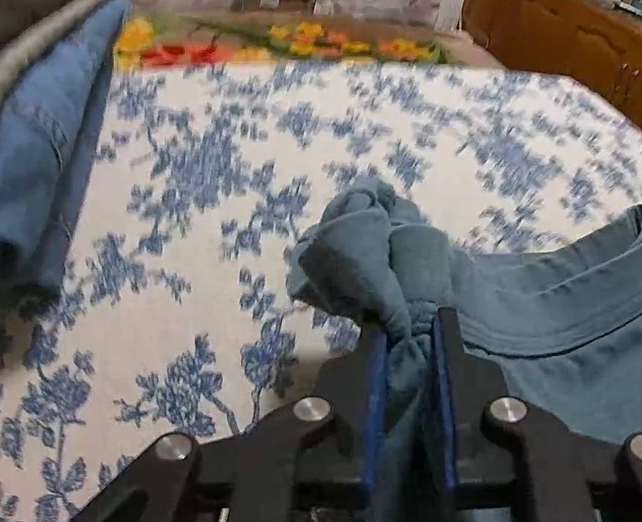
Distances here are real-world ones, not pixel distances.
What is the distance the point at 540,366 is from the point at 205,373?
0.13m

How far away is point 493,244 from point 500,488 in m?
0.21

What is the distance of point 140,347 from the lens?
0.19 m

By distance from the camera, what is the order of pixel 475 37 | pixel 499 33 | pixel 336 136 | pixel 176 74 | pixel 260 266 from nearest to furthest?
pixel 260 266 → pixel 336 136 → pixel 176 74 → pixel 499 33 → pixel 475 37

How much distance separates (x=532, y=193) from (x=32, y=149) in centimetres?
30.5

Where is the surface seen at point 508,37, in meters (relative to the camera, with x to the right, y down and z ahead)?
(0.834, -1.022, 1.761)

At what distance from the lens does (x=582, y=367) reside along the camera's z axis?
15.3 centimetres

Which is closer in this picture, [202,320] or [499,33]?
[202,320]

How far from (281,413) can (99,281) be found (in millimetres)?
166

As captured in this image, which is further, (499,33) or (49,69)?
(499,33)

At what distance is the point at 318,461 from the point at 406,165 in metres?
0.26

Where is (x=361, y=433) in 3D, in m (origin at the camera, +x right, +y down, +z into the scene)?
(0.006, 0.030, 0.074)

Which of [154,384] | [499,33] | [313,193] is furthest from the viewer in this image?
[499,33]

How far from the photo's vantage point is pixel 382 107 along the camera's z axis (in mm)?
353

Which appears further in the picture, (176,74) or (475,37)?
(475,37)

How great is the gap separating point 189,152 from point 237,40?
3.290 feet

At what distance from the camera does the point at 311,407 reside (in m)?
0.08

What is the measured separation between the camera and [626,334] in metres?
0.16

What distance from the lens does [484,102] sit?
38.6 centimetres

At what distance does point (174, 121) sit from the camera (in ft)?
1.01

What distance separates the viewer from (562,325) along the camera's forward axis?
0.16 m

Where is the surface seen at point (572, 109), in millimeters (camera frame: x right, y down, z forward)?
(265, -159, 410)

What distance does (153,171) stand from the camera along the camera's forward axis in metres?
0.27
